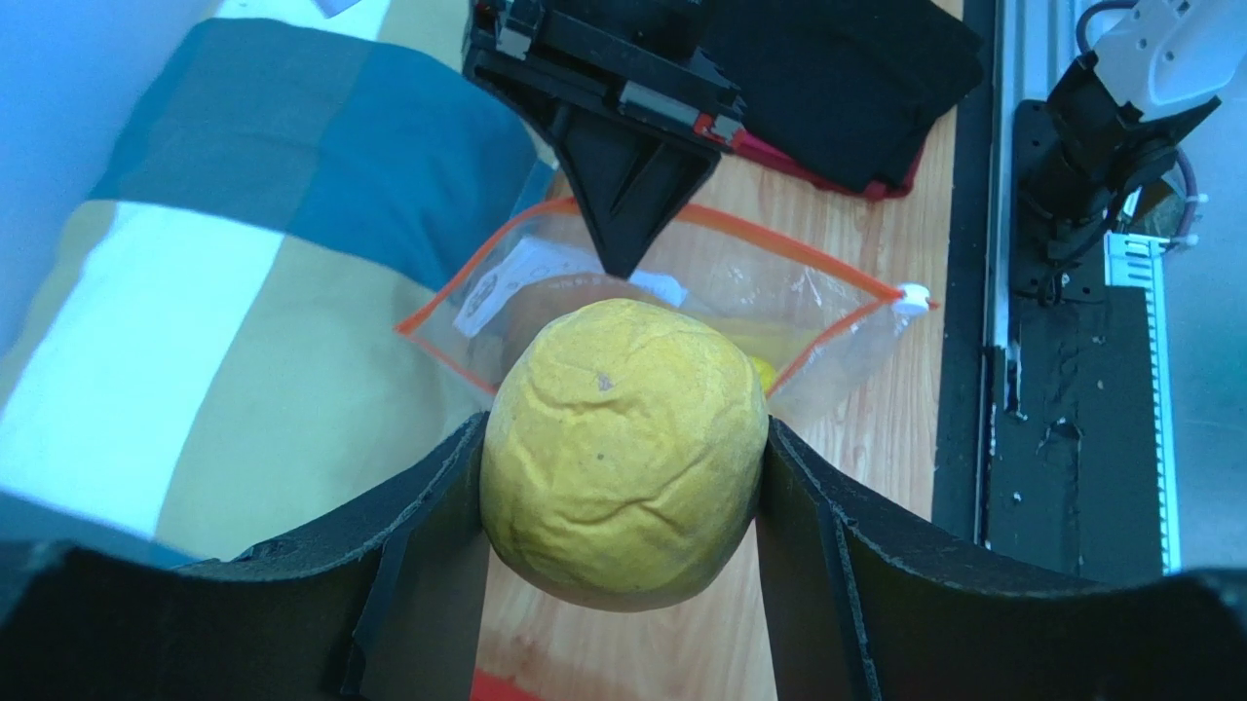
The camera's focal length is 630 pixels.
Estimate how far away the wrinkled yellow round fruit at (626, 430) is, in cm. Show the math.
Real size ≈ 6.2 cm
Edge pixels: (597, 608), (648, 303)
Size in the image = √((648 - 597)² + (608 - 303)²) = 309 px
Distance from the camera = focal length × real size / size in the image = 630 × 6.2 / 309 = 12.6 cm
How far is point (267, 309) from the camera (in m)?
0.389
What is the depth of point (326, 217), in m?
0.409
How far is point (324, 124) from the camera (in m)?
0.425
